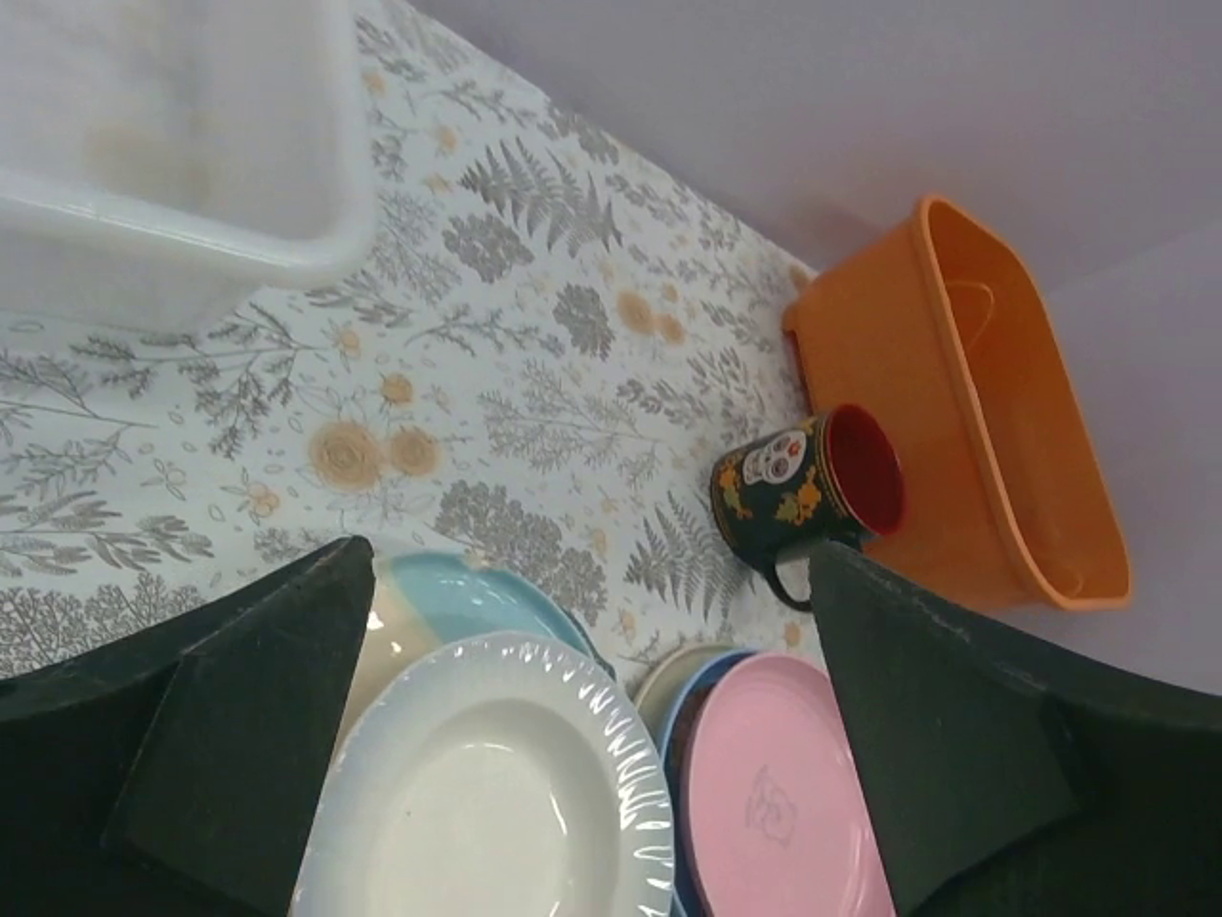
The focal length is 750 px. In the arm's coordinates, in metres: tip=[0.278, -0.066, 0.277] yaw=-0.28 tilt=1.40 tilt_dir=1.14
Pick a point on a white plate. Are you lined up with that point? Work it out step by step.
White plate: pixel (499, 784)
Spot straight below the gripper: (203, 707)
Gap right in the image ≈ 0.117 m
Gap up in the image ≈ -0.027 m
Image right, in the arm's axes = (cos(yaw), sin(yaw)) = (cos(-0.28), sin(-0.28)) = (0.961, -0.276)
Image up, in the arm's axes = (-sin(yaw), cos(yaw)) = (0.276, 0.961)
Move = gap right · image right + gap up · image up = 0.117 · (0.961, -0.276) + (-0.027) · (0.276, 0.961) = (0.105, -0.058) m
Goal = tip + move = (0.278, -0.066) + (0.105, -0.058) = (0.383, -0.124) m
Length of the move = √(0.105² + (-0.058)²) = 0.120 m
Lined up (within 0.02 m)? 0.120 ≥ 0.02, so no
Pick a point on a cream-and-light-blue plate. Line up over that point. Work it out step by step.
Cream-and-light-blue plate: pixel (434, 600)
Spot straight below the gripper: (203, 707)
Gap right in the image ≈ 0.072 m
Gap up in the image ≈ 0.050 m
Image right, in the arm's axes = (cos(yaw), sin(yaw)) = (cos(-0.28), sin(-0.28)) = (0.961, -0.276)
Image up, in the arm's axes = (-sin(yaw), cos(yaw)) = (0.276, 0.961)
Move = gap right · image right + gap up · image up = 0.072 · (0.961, -0.276) + 0.050 · (0.276, 0.961) = (0.083, 0.028) m
Goal = tip + move = (0.278, -0.066) + (0.083, 0.028) = (0.361, -0.038) m
Length of the move = √(0.083² + 0.028²) = 0.088 m
Lined up before moving (within 0.02 m)? 0.088 ≥ 0.02, so no
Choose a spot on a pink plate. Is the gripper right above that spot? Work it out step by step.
Pink plate: pixel (774, 812)
Spot straight below the gripper: (203, 707)
Gap right in the image ≈ 0.347 m
Gap up in the image ≈ -0.031 m
Image right, in the arm's axes = (cos(yaw), sin(yaw)) = (cos(-0.28), sin(-0.28)) = (0.961, -0.276)
Image up, in the arm's axes = (-sin(yaw), cos(yaw)) = (0.276, 0.961)
Move = gap right · image right + gap up · image up = 0.347 · (0.961, -0.276) + (-0.031) · (0.276, 0.961) = (0.325, -0.126) m
Goal = tip + move = (0.278, -0.066) + (0.325, -0.126) = (0.603, -0.192) m
Length of the move = √(0.325² + (-0.126)²) = 0.349 m
Lined up (within 0.02 m)? 0.349 ≥ 0.02, so no
